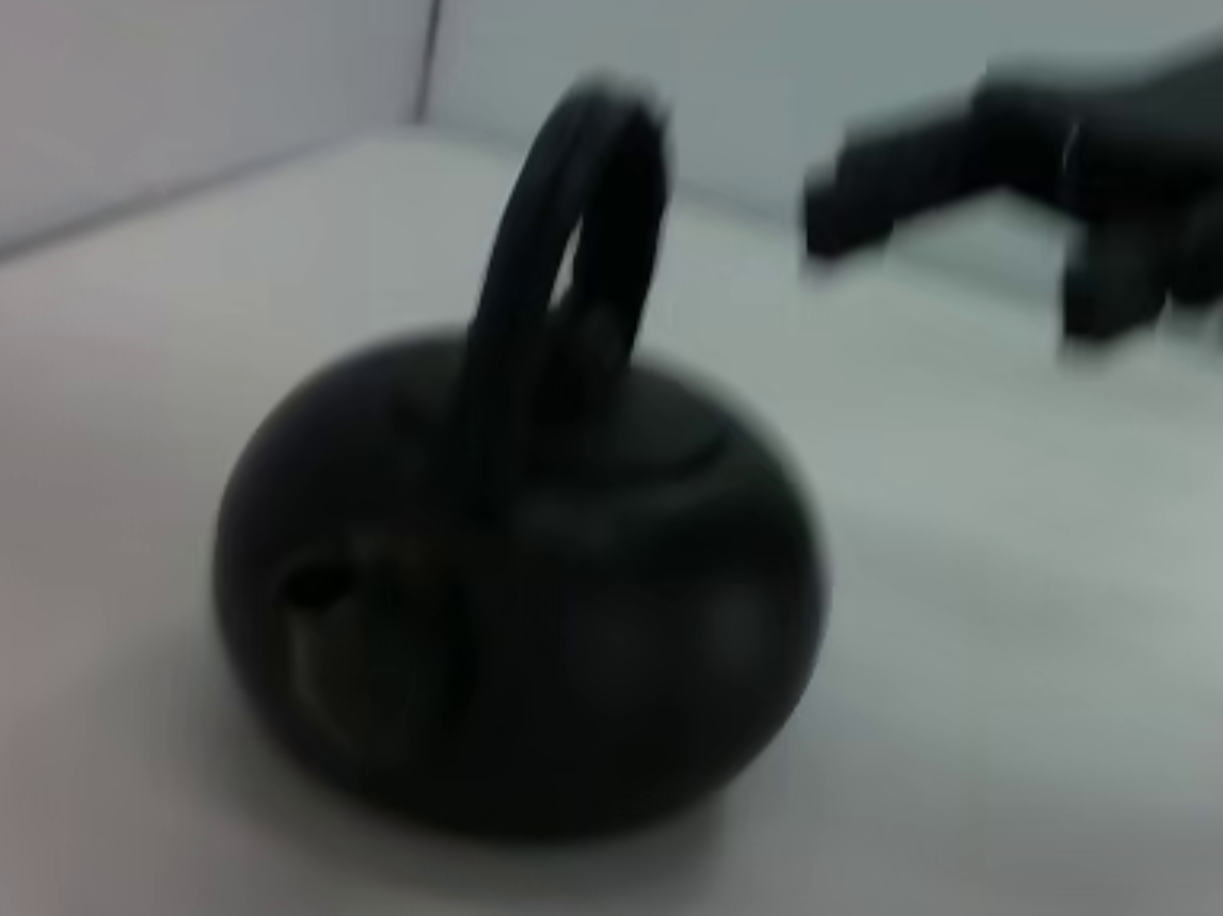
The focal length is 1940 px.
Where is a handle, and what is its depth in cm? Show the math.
Pixel: (593, 177)
Endpoints: (499, 511), (624, 94)
Size in the image = √((624 - 499)² + (511 - 94)²) = 435 px
True size ≈ 9.1 cm
Depth = focal length · true size / size in the image = 1940 · 9.1 / 435 = 40.6 cm
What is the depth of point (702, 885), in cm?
41.9
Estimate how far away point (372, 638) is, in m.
0.345
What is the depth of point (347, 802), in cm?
42.1
